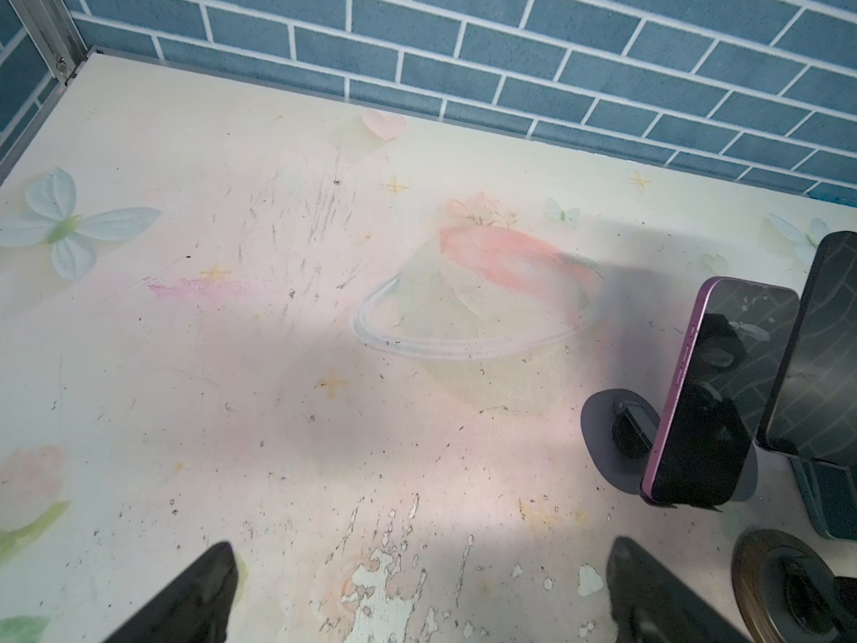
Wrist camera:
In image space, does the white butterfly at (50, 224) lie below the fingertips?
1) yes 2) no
2)

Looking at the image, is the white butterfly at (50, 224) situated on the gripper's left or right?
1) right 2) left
2)

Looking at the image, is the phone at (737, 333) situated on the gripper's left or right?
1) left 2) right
2)

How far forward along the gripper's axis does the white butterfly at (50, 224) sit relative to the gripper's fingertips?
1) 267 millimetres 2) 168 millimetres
1)

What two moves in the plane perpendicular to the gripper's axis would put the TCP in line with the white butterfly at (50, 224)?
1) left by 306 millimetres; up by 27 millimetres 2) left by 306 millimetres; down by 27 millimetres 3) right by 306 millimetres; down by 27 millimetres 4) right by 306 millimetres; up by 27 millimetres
1)

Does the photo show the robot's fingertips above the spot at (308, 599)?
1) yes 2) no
1)

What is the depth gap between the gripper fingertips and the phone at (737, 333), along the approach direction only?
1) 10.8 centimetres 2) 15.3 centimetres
2)

